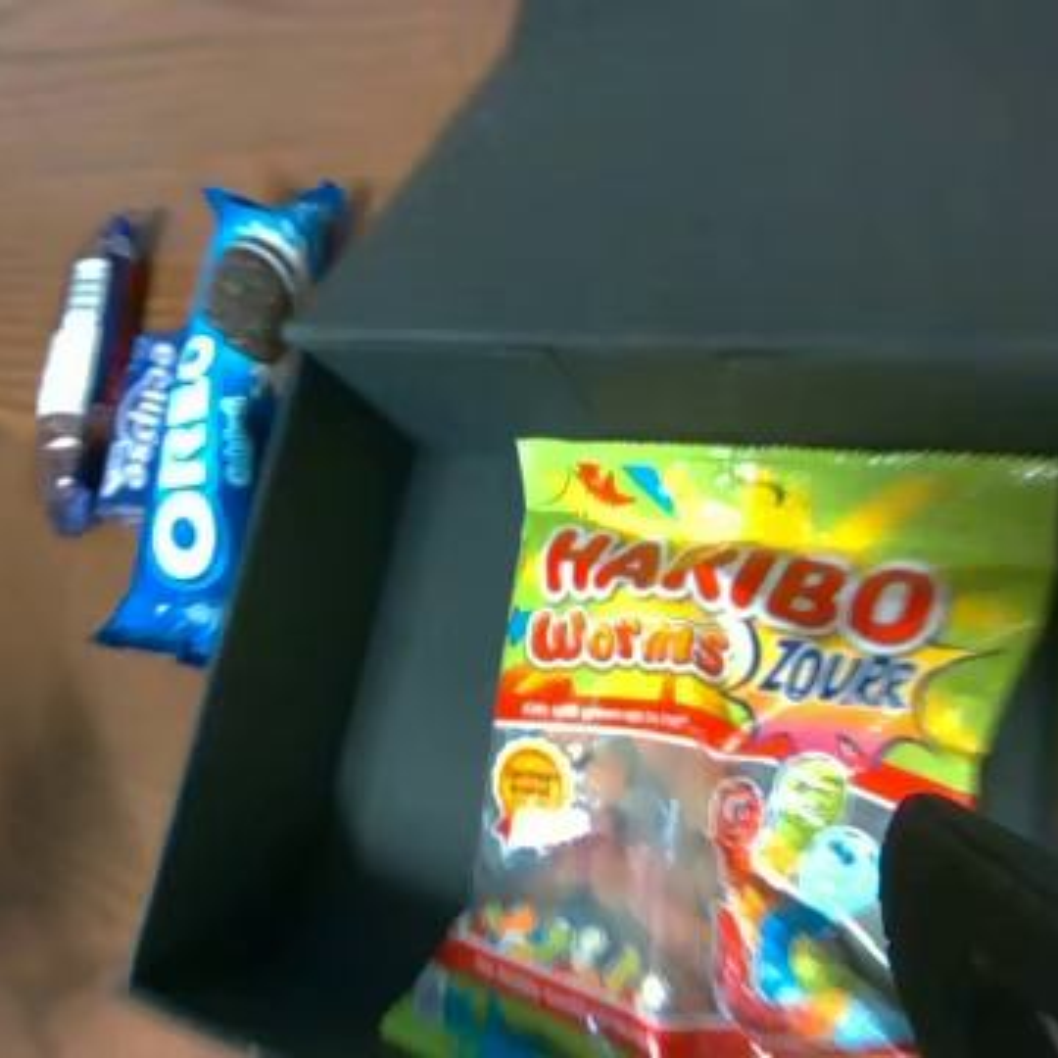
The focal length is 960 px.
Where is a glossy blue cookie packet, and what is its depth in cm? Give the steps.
Pixel: (265, 260)
Edges: (164, 650), (273, 207)
Size in the image = √((273 - 164)² + (650 - 207)²) = 456 px
Physical size ≈ 16.6 cm
Depth = focal length · physical size / size in the image = 960 · 16.6 / 456 = 34.9 cm
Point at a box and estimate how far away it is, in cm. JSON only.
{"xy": [768, 221], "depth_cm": 23.0}
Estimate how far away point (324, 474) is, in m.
0.289
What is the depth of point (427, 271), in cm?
26.8
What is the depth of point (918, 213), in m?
0.213
